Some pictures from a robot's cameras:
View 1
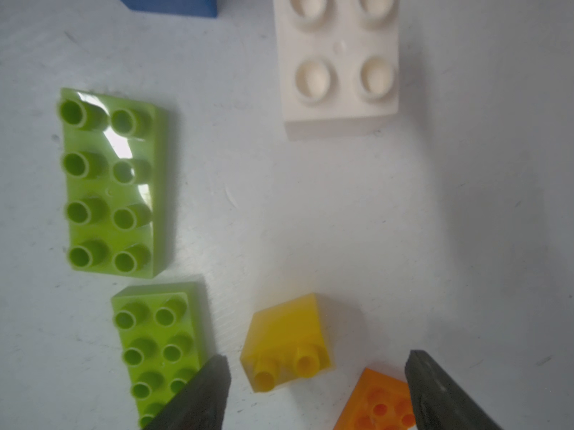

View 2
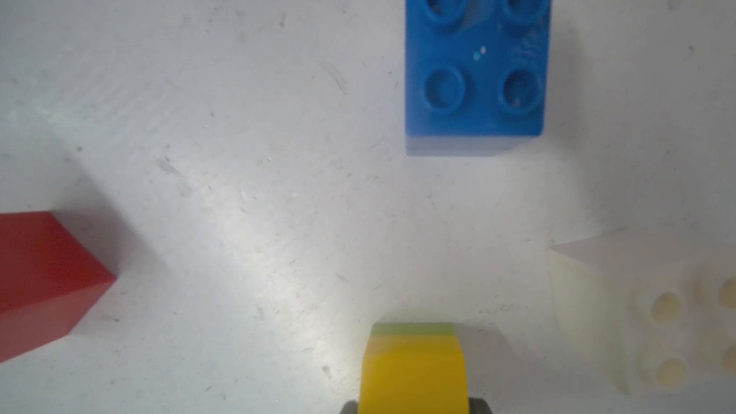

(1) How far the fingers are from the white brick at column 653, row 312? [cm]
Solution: The gap is 7.2 cm.
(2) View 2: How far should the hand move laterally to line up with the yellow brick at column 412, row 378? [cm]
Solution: 0.3 cm to the right or so.
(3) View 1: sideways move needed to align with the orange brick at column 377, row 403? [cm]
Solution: My estimate is 3.6 cm to the right.
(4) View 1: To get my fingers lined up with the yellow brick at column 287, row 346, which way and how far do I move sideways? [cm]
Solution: Maybe 0.7 cm to the left.
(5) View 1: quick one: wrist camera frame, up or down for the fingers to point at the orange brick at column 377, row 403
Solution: Down, as the camera sees it.
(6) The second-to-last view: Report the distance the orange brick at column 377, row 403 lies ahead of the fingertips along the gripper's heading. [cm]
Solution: About 0.6 cm along the axis.
